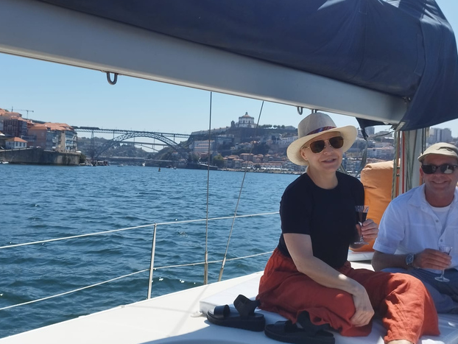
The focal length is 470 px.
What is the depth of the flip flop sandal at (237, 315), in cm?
163.4
